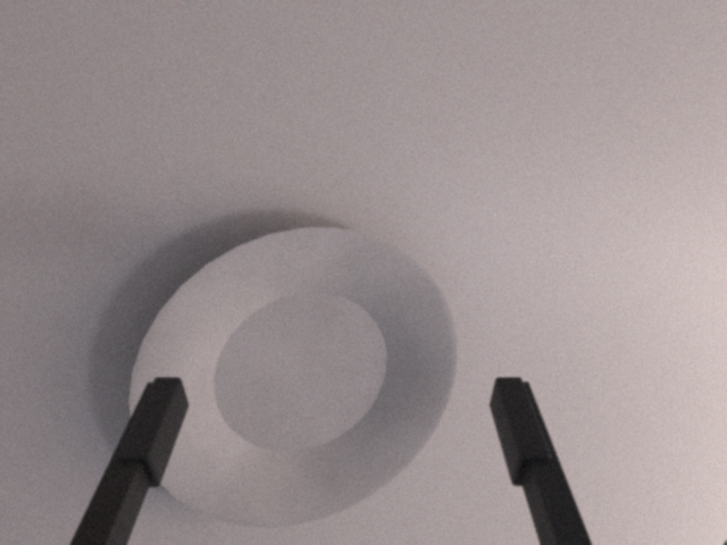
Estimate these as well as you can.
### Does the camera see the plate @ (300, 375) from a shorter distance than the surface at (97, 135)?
Nope.

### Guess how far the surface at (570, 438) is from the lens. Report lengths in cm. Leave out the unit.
32.4

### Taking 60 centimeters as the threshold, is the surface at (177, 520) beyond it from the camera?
Nope.

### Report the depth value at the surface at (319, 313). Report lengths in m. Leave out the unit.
0.226

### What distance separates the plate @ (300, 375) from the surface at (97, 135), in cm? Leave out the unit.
13.3

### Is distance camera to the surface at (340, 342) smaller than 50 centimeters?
Yep.

